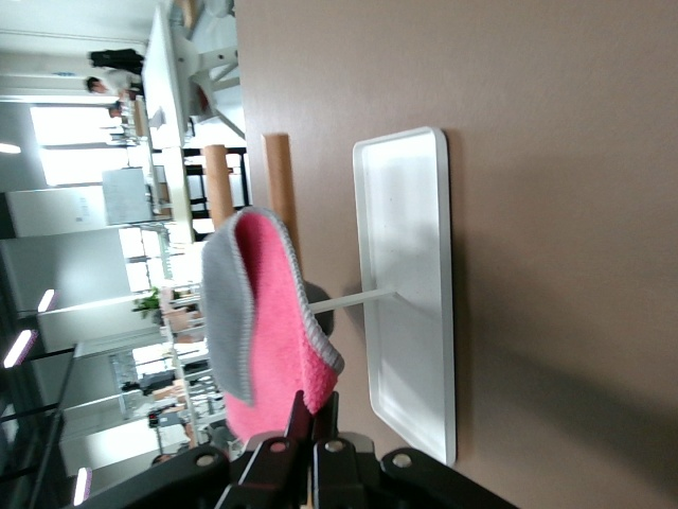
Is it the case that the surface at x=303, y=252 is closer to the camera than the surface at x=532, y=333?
no

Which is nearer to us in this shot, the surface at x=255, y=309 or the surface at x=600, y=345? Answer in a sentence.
That's the surface at x=600, y=345.

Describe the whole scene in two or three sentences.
A black gripper is next to a pink and grey cloth that hangs over a rack with wooden rods, beside a white tray on a brown tabletop. The view is turned sideways, and behind the table is a bright indoor space with people, desks, windows and ceiling lights.

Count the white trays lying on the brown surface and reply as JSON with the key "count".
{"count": 1}

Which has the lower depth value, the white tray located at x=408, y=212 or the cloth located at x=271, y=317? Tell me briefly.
The cloth, I think.

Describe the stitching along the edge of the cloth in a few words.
Thick grey overlock-style stitching

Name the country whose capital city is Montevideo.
Uruguay

